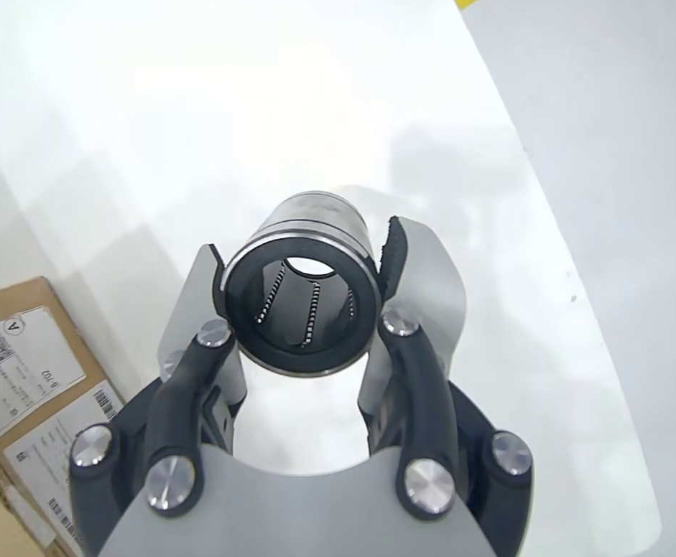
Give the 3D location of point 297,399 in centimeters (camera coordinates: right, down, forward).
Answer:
(-3.3, 9.2, 26.6)

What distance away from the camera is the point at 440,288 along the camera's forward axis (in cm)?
9.7

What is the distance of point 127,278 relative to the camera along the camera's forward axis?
266 mm

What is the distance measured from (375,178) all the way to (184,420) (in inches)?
6.46

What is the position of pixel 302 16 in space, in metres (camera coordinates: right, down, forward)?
(-0.020, -0.147, 0.174)

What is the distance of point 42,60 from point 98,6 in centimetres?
6.8

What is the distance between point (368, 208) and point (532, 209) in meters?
0.09

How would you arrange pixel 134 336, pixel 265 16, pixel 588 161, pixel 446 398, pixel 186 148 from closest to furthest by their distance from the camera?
pixel 446 398 < pixel 265 16 < pixel 186 148 < pixel 134 336 < pixel 588 161

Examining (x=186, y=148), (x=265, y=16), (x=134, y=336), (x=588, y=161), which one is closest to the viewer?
(x=265, y=16)

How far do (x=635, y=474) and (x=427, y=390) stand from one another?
251mm

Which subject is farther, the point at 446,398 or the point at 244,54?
the point at 244,54

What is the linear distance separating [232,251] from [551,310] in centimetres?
20.5

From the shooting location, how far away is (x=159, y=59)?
0.20 meters

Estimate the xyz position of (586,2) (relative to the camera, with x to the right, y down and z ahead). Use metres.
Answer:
(0.481, -0.525, 0.593)

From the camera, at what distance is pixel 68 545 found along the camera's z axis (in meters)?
0.23

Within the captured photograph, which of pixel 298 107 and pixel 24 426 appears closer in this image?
pixel 298 107

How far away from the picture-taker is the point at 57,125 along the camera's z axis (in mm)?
232

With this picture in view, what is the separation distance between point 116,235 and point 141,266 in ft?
0.11

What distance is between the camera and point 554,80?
0.65m

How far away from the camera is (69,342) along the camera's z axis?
11.18 inches

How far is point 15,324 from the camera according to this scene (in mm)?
250

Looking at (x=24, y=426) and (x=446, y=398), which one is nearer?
(x=446, y=398)

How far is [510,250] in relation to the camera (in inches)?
7.73
